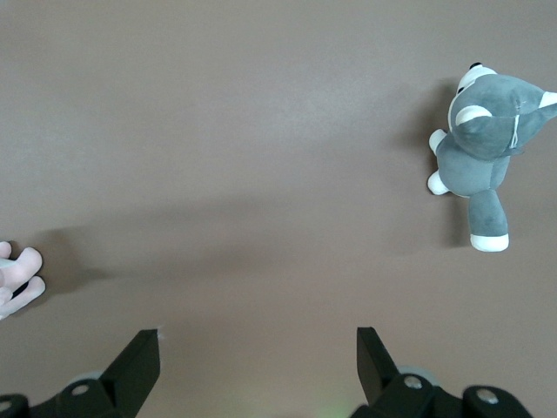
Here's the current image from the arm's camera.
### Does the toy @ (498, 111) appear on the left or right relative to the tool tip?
Right

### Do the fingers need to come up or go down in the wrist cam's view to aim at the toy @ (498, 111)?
Up

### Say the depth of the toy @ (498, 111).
About 42.7 cm

